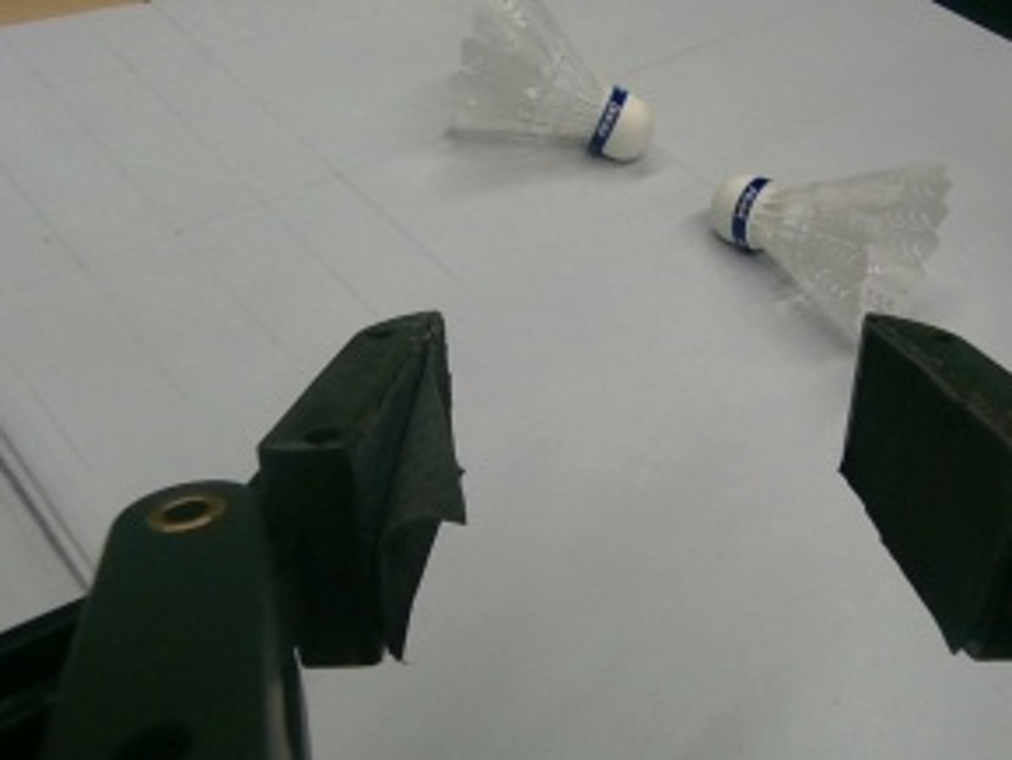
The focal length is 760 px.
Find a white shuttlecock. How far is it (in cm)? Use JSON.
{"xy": [527, 89], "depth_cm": 28.5}
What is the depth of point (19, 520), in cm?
18.2
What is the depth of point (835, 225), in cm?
24.5
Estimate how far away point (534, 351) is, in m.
0.243
